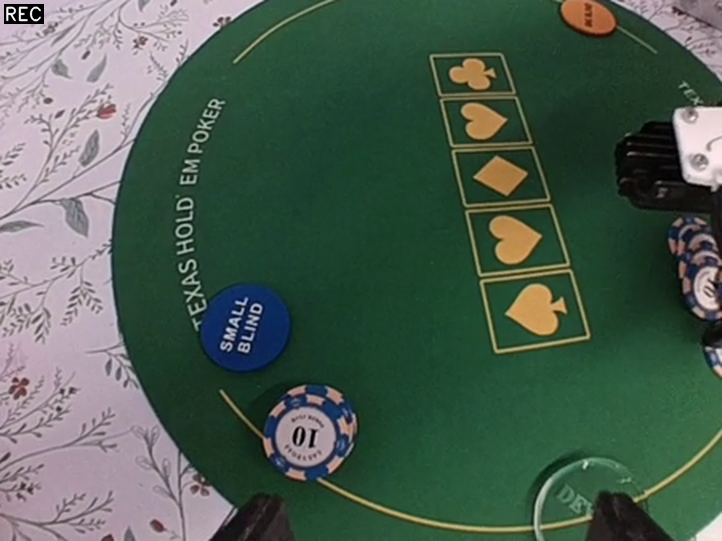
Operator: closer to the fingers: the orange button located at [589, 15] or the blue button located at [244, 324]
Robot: It would be the blue button.
